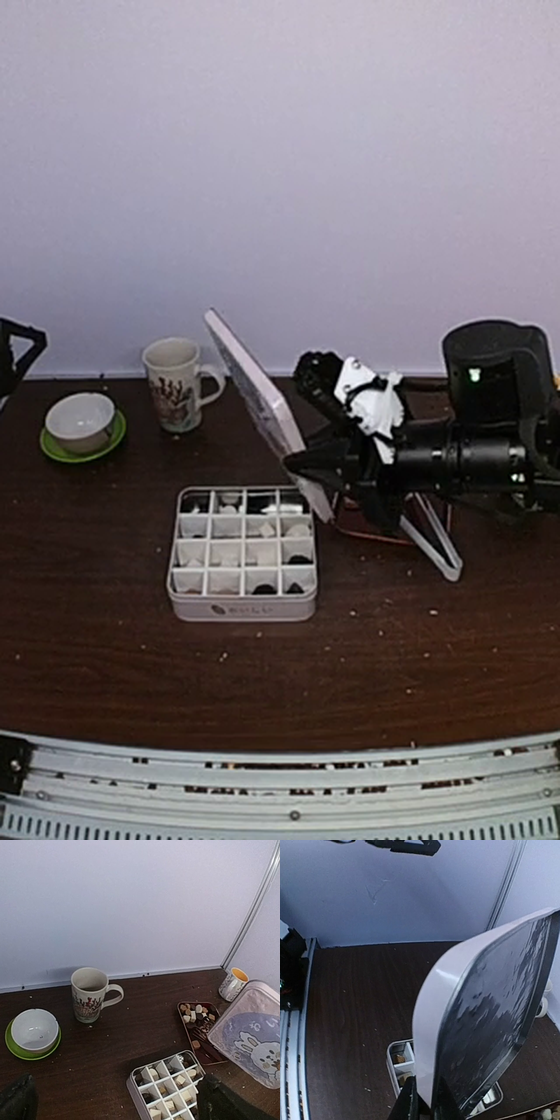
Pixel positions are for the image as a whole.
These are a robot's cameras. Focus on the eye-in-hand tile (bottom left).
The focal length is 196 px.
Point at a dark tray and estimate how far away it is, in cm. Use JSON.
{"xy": [209, 1057], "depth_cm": 52.1}
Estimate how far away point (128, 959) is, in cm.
71.0
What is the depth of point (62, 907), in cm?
49.8
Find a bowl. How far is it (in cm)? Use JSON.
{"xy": [34, 1029], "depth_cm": 47.5}
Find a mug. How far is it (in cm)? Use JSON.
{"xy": [90, 993], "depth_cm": 45.3}
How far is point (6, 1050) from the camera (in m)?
0.436
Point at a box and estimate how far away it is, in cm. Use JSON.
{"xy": [135, 1092], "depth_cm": 39.2}
